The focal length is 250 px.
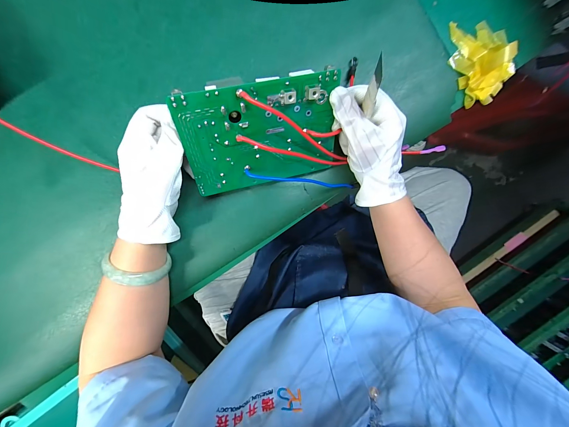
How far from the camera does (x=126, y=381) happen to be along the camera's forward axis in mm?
262

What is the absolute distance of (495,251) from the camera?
95.8cm

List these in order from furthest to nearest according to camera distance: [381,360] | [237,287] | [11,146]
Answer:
[237,287]
[11,146]
[381,360]

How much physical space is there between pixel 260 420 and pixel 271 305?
8.34 inches

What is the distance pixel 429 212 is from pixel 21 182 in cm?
67.1

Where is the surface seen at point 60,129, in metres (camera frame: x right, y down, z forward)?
(-0.273, -0.103, 0.307)

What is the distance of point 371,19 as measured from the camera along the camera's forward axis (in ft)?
1.037

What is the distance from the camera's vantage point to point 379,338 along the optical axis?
11.53 inches

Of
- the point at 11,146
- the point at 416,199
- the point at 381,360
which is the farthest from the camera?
the point at 416,199

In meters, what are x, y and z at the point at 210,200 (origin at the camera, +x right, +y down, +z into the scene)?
(-0.096, -0.016, 0.326)

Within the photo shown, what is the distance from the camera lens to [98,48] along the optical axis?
29.7 centimetres

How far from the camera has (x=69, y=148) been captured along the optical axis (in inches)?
12.27

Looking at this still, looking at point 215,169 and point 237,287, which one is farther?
point 237,287

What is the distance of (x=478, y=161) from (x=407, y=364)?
113.2cm

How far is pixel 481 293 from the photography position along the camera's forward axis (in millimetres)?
910

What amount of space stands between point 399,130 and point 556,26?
291 mm

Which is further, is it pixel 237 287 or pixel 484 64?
pixel 237 287

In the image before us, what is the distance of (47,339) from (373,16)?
59.1 cm

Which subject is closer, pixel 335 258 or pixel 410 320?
pixel 410 320

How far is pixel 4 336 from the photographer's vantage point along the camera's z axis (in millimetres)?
323

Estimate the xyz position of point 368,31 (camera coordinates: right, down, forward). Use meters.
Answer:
(0.105, -0.229, 0.317)

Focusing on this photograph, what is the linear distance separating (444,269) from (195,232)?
32.5 cm

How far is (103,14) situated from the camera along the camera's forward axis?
0.292 m
